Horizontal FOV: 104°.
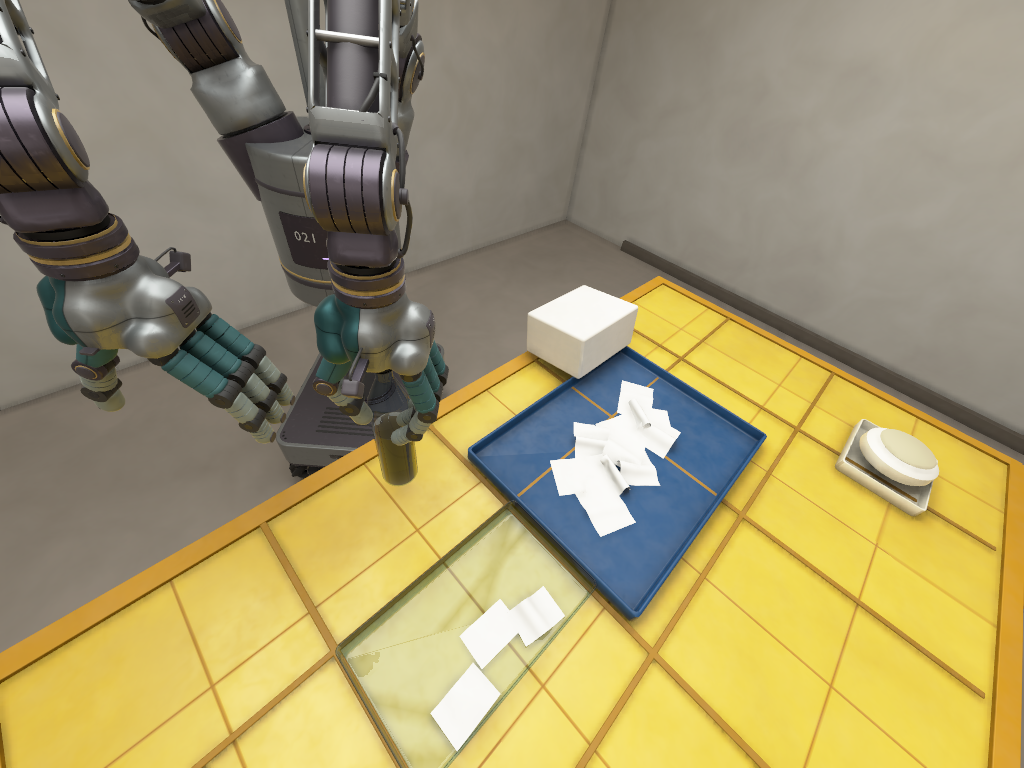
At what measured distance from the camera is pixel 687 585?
770 mm

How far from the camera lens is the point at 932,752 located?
63.0 centimetres

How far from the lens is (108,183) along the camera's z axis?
1.536m

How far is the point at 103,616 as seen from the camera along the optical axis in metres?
0.628

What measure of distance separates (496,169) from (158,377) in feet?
7.726

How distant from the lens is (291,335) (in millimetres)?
2219

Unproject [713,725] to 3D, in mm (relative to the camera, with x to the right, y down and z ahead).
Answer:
(314, 533, 623)

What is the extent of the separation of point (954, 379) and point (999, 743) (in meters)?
2.494

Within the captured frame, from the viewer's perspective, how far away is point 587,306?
3.728 ft

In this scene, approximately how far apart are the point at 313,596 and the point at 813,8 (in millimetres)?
3276

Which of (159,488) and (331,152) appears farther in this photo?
(159,488)

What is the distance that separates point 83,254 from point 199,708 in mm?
619

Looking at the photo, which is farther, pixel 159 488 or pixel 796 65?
pixel 796 65

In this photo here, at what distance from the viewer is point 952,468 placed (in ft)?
3.480

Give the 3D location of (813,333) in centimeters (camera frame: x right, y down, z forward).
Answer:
(202.3, -33.9, 268.0)

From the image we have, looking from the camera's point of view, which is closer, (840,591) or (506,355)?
(840,591)

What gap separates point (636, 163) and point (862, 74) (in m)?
1.316

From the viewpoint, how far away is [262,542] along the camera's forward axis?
739 millimetres

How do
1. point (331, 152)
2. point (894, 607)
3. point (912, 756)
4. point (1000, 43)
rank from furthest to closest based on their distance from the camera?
point (1000, 43) → point (894, 607) → point (912, 756) → point (331, 152)

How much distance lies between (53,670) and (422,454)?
62.4cm

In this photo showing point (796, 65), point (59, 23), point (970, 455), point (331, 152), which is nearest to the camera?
point (331, 152)

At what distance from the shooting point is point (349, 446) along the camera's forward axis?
1.440 metres

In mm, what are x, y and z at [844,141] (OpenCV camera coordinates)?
(1822, -1329, 2190)
